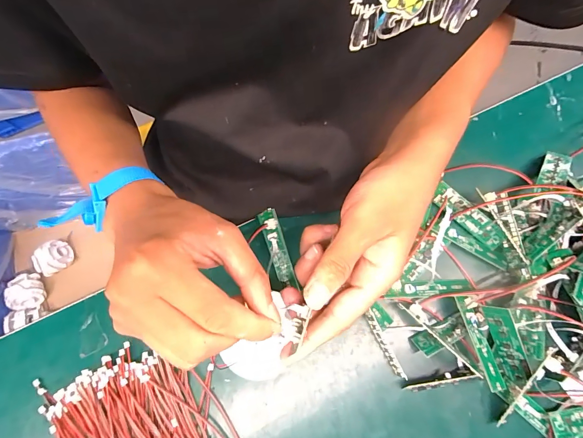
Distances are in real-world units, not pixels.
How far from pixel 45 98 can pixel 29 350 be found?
0.238m

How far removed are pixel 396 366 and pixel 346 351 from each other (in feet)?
0.147

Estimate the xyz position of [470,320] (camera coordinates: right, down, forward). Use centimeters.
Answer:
(15.8, 9.0, 28.8)

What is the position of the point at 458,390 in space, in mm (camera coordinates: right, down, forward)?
(149, 152, 290)

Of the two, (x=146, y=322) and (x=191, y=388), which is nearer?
(x=146, y=322)

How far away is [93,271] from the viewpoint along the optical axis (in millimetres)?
796

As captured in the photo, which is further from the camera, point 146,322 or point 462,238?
point 462,238

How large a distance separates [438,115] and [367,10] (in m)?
0.090

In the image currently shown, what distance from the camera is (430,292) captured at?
0.299m

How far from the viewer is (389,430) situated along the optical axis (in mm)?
285

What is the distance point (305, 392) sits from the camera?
0.295 m

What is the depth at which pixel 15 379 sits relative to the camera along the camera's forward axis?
0.986 ft

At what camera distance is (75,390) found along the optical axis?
276 mm

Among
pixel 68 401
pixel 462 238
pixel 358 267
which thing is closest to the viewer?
pixel 358 267

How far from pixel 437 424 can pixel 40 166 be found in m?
0.705

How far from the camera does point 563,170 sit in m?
0.320

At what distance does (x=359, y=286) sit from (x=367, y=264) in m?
0.014

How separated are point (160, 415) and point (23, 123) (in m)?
1.370

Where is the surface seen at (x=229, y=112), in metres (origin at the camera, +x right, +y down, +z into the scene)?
(-0.055, -0.095, 0.290)

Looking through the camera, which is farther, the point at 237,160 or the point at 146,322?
the point at 237,160

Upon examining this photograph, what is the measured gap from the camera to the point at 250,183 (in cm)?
35.4

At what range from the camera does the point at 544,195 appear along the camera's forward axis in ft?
0.972

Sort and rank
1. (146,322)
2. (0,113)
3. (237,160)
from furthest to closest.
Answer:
(0,113) > (237,160) > (146,322)
